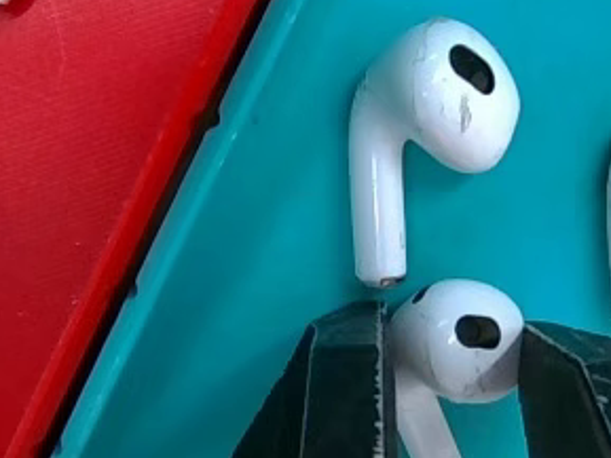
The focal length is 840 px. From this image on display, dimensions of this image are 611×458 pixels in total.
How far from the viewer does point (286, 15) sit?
0.069m

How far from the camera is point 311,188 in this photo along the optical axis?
9.9cm

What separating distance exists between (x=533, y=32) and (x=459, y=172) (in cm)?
1.9

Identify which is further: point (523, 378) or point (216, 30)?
point (523, 378)

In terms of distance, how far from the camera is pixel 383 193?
0.316ft

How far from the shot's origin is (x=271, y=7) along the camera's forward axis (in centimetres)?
7.0

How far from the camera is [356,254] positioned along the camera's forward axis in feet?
0.325

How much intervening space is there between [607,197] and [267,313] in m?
0.045

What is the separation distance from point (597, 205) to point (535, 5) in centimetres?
2.6

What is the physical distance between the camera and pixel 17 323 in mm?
101

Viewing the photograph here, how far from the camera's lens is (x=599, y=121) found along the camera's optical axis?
0.337ft

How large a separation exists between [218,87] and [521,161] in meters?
0.046

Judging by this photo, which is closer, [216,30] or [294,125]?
[216,30]

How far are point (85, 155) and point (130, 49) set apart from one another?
1.3 centimetres

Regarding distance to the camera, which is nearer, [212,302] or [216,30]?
[216,30]

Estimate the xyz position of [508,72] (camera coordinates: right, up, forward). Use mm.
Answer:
(23, 18, 95)

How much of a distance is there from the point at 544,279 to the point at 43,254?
62mm

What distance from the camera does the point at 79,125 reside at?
0.320 feet

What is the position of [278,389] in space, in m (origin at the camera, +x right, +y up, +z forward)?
(-0.002, -0.015, 0.077)

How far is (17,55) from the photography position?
0.314ft

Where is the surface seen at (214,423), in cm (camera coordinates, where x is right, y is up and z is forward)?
(-1.1, -2.4, 10.4)
